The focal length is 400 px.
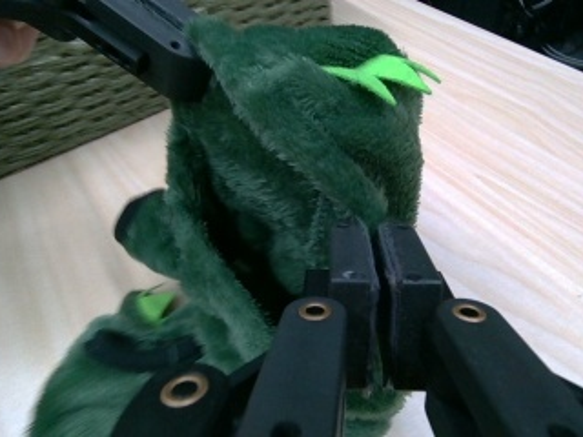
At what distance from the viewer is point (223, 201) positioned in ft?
0.445

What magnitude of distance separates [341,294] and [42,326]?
9.46 inches

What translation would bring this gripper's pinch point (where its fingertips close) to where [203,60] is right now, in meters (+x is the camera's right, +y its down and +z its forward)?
(-0.047, -0.058, 0.015)

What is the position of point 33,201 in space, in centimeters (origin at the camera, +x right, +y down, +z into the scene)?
(-19.4, -1.3, 31.7)

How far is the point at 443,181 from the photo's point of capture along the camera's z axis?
278mm

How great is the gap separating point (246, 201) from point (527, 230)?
8.10 inches

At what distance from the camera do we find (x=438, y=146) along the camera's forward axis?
0.301 meters

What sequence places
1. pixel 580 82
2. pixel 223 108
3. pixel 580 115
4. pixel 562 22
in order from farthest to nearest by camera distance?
pixel 562 22 > pixel 580 82 > pixel 580 115 > pixel 223 108

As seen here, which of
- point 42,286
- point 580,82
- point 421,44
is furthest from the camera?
point 421,44

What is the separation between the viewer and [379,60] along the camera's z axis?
0.099 meters

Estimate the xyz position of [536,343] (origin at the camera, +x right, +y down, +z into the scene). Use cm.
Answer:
(13.2, 6.7, 20.1)

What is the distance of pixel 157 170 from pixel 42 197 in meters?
0.087

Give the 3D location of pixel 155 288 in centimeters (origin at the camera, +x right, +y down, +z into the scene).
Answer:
(-8.3, 4.3, 25.1)

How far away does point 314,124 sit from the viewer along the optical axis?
0.309ft

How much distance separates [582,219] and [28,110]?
40.4cm

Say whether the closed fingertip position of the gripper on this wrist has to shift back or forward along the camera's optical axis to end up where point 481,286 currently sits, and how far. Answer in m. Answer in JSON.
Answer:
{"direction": "forward", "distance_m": 0.114}

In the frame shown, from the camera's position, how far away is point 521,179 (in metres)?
0.271

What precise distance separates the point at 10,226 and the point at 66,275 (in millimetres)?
73

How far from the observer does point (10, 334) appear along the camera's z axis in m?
0.248

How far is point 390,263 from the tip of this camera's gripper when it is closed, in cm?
2.9

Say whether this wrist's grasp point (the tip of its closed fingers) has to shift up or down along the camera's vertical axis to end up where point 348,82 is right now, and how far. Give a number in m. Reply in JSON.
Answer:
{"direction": "up", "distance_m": 0.042}

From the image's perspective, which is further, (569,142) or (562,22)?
(562,22)

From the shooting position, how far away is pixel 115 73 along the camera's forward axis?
32.9cm

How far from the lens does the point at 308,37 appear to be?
0.332 ft

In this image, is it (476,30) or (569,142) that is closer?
(569,142)

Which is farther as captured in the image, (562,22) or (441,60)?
(562,22)

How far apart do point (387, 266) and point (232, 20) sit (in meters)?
0.331
